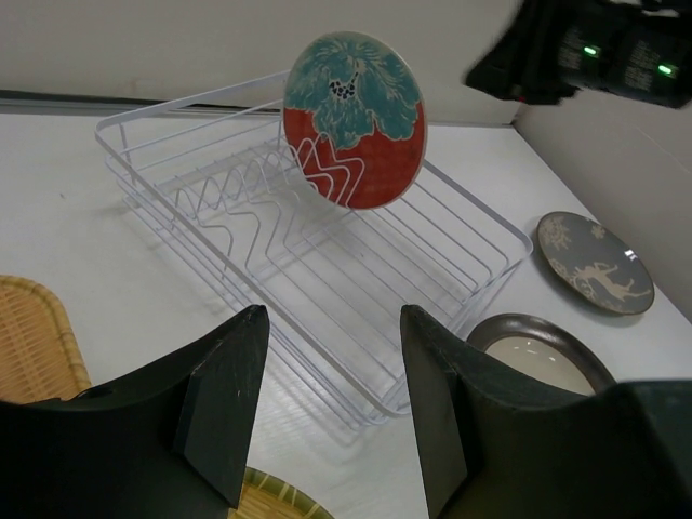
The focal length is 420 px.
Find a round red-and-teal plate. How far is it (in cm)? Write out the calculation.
Location: (355, 119)
Opposite edges: (354, 32), (354, 209)
Size in the image = 209 - 32 = 177 px
True size: about 20.6 cm
Depth = focal length * true size / size in the image = 420 * 20.6 / 177 = 48.9 cm
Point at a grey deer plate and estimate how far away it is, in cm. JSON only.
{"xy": [596, 263], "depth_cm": 70.4}
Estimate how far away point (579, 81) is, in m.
0.331
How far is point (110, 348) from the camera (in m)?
0.393
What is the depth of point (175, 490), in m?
0.073
